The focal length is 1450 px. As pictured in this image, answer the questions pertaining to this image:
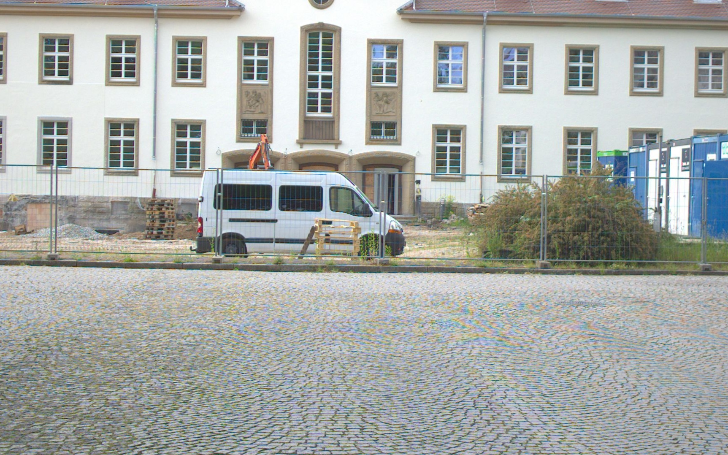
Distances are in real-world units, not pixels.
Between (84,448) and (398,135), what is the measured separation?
186 ft

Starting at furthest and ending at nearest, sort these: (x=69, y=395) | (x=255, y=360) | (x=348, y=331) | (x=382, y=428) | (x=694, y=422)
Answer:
1. (x=348, y=331)
2. (x=255, y=360)
3. (x=69, y=395)
4. (x=694, y=422)
5. (x=382, y=428)

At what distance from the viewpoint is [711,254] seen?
108 ft

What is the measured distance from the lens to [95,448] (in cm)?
865

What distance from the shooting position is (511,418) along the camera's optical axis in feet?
31.9

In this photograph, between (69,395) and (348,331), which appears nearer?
(69,395)

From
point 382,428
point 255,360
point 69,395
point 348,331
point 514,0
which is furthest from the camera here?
point 514,0

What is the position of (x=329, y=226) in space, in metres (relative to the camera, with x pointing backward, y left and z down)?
(-33.50, 0.80, -0.02)

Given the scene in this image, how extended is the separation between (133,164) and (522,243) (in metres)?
35.0

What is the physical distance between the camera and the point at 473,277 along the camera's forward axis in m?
25.5

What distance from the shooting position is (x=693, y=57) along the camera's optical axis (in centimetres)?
6524

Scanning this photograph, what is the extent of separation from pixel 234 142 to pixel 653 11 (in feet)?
64.4

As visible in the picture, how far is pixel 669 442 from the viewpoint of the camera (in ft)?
29.9

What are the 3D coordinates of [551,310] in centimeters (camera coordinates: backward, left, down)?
(-1923, -249, 109)

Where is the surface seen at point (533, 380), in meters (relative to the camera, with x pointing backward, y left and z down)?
(-11.81, -1.39, 1.24)

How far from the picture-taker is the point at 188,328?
15.8 m

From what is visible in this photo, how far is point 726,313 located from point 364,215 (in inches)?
584

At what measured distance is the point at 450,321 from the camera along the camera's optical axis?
1724 cm

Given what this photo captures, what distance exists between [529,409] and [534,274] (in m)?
16.3

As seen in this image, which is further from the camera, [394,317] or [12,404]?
[394,317]

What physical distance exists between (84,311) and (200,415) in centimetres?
833

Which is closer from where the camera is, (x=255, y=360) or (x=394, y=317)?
(x=255, y=360)

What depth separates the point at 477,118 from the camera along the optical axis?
213 ft
